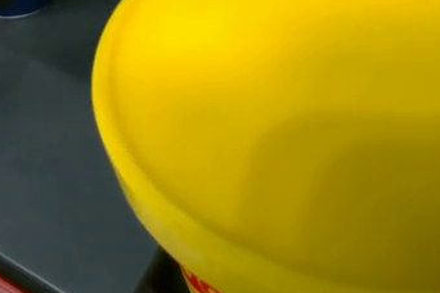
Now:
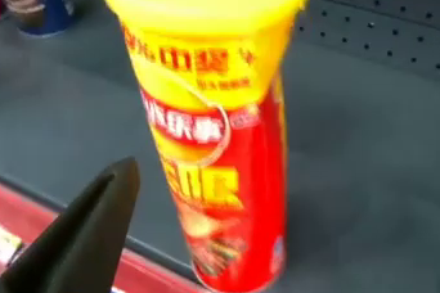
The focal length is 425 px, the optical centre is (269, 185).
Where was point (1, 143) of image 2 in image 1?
out of view
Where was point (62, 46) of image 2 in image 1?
[34, 34]
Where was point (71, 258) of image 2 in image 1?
on the gripper
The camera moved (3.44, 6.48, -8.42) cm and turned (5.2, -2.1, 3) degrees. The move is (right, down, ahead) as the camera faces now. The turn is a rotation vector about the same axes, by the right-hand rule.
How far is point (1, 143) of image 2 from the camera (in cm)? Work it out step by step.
Match in image 1: out of view, so can't triangulate
Estimated depth ≈ 35.6 cm
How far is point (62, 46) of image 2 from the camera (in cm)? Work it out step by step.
Match in image 1: (34, 34)
Lens distortion: small
With the camera's turn undone = (34, 34) rotated by (-5.2, 2.1, -3) degrees = (53, 90)
Parallax in y = 90 - 46 = 44 px
Pixels from centre = 90 - 185 = -95 px
Depth = (focal length · move down - pixels from centre · move ahead) / parallax = (425 · 6.48 - (-95) · (-8.42)) / 44 = (2754 - 799.9) / 44 = 1954.1 / 44 = 44.4 cm
